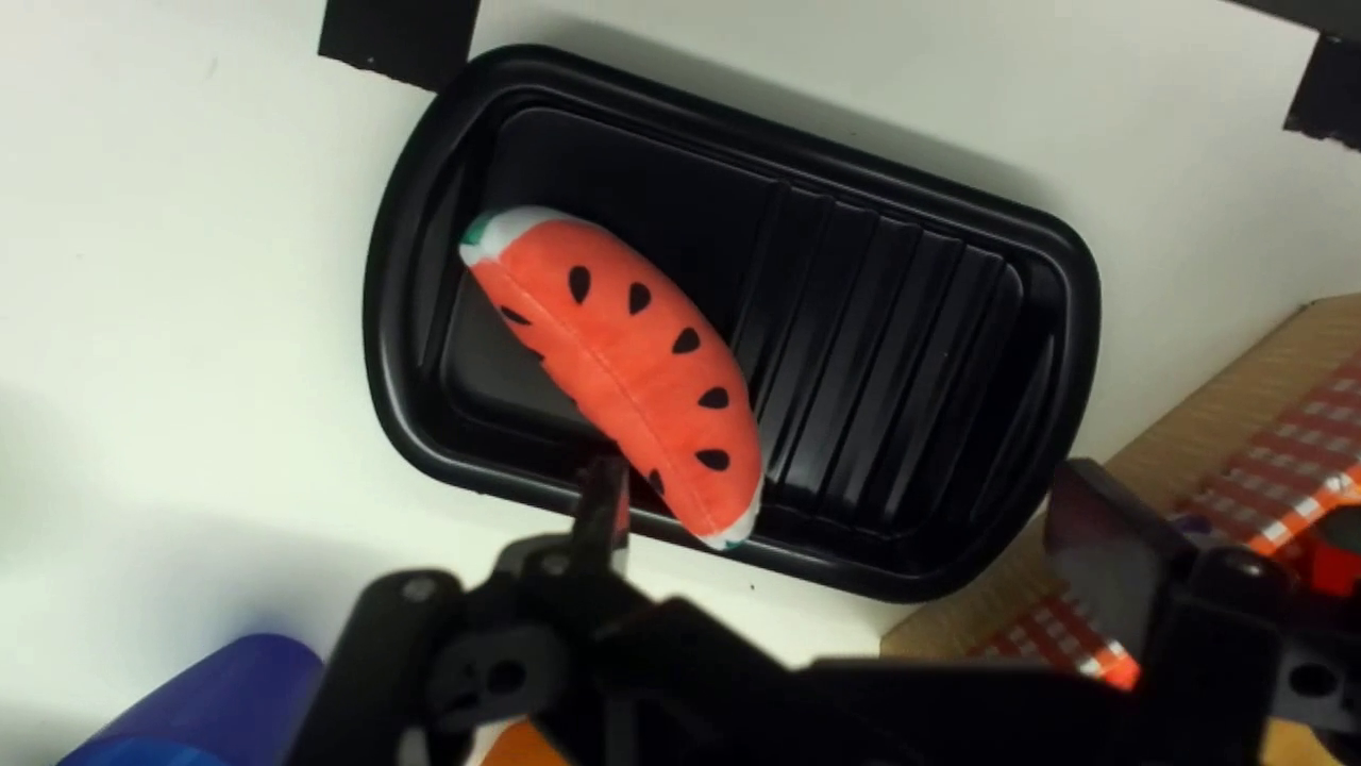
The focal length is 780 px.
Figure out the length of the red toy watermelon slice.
About 124 mm

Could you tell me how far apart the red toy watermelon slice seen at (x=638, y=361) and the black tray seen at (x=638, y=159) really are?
About 79 mm

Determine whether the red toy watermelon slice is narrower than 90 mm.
Yes

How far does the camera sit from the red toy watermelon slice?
About 255 mm

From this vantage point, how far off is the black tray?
About 281 mm

